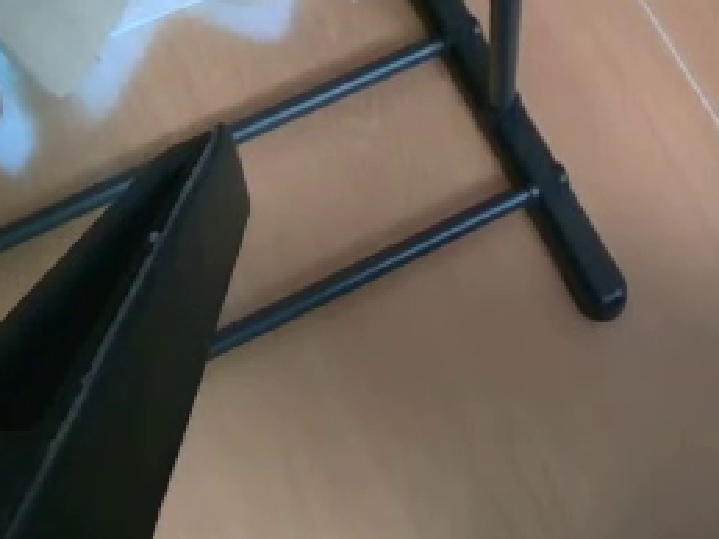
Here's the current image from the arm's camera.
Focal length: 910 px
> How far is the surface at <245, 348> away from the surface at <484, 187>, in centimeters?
24.5
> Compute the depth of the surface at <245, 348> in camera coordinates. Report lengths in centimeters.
79.1
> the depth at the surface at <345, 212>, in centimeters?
81.4
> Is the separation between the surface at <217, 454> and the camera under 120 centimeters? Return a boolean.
true
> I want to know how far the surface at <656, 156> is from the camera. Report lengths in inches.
31.1
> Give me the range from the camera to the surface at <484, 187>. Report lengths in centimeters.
80.4
